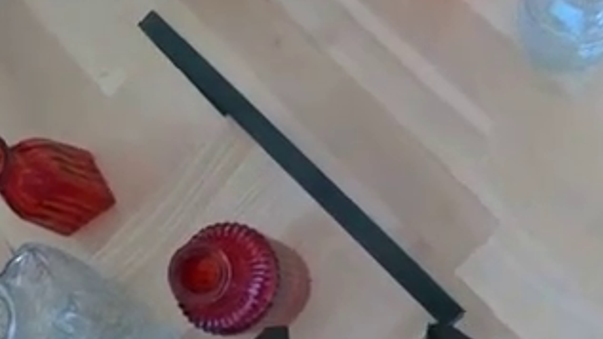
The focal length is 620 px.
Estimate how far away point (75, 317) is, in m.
0.33
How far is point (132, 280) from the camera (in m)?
0.43
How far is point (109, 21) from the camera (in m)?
0.51
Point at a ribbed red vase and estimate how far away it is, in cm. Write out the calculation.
Pixel: (240, 277)
Endpoints: (238, 223), (238, 332)
Apparent span = 332 − 223 = 109 px
Real span ≈ 5.5 cm
Depth = focal length × real span / apparent span = 620 × 5.5 / 109 = 31.3 cm
